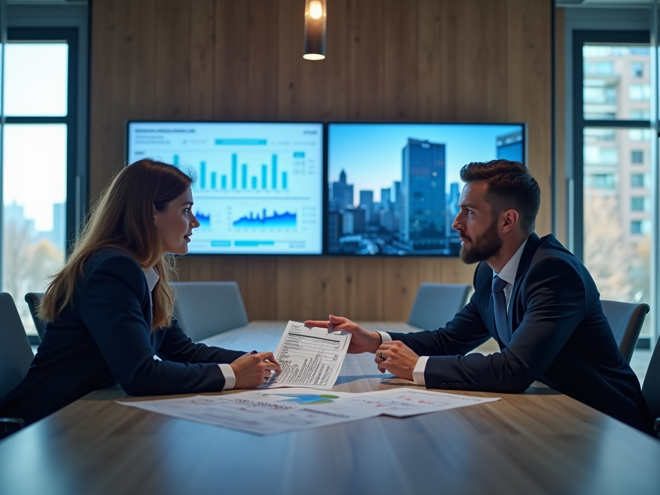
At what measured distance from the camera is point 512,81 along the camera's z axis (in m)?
4.40

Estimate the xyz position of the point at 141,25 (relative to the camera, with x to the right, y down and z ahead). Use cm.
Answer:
(-127, -150, 434)

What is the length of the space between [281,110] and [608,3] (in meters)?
2.45

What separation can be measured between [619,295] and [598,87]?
1.53 metres

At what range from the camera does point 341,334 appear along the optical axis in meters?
1.64

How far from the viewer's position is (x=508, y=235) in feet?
6.01

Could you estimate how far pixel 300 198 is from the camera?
4.22m

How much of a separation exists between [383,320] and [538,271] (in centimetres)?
283

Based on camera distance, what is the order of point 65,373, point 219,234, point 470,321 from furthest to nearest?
point 219,234
point 470,321
point 65,373

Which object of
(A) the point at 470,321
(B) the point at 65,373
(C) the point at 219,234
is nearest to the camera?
(B) the point at 65,373

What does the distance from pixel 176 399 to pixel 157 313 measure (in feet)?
1.71

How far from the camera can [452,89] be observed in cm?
438

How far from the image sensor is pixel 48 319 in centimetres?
150

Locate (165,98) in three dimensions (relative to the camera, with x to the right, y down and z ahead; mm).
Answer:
(-1114, -1010, 4348)

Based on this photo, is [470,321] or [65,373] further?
[470,321]

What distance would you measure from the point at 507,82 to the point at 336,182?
1.38 m

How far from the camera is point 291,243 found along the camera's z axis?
423 centimetres

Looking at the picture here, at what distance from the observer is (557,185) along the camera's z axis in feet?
14.8

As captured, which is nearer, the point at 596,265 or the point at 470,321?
the point at 470,321

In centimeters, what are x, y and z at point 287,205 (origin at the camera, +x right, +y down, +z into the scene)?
(-28, -27, 421)

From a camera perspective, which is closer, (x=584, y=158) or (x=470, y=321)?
(x=470, y=321)

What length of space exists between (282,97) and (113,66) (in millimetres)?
1161

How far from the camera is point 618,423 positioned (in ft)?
3.51
